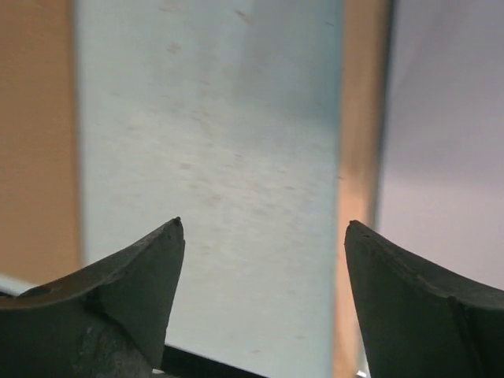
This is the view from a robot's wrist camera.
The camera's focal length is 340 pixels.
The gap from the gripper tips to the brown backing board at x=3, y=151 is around 174 millimetres.
